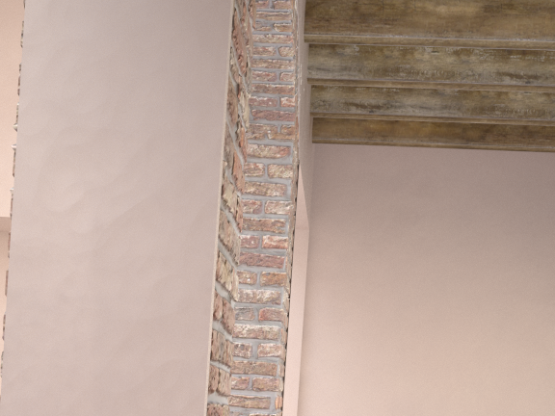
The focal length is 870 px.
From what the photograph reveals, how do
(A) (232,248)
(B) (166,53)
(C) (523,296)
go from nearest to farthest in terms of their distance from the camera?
(B) (166,53) < (A) (232,248) < (C) (523,296)

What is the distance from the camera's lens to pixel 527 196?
6179 mm

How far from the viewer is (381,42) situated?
4.16 metres

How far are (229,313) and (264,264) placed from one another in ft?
6.39

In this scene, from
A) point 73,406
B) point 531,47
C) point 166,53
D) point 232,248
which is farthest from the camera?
point 531,47

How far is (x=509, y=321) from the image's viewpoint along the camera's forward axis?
19.7 ft

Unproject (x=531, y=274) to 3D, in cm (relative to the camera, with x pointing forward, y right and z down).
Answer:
(607, 173, 46)

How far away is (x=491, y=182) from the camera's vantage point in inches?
245

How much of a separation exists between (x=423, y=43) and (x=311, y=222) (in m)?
2.28

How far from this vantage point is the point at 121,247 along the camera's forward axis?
1623 millimetres

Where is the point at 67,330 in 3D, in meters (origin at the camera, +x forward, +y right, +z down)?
(1.60, -0.39, 0.22)

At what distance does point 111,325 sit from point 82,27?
0.55 metres

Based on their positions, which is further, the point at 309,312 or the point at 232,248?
the point at 309,312

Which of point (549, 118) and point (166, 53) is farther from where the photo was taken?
point (549, 118)

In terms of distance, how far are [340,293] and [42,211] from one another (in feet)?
15.1

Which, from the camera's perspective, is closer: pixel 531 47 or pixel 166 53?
pixel 166 53

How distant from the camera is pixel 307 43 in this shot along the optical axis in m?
4.53

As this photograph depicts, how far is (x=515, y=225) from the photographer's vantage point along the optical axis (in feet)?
20.1

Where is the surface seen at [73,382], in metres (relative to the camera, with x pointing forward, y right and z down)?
(1.58, -0.38, 0.32)

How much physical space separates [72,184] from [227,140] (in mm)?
315

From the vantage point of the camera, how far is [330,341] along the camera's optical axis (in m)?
6.06

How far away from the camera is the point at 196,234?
162cm

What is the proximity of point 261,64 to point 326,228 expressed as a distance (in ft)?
8.92
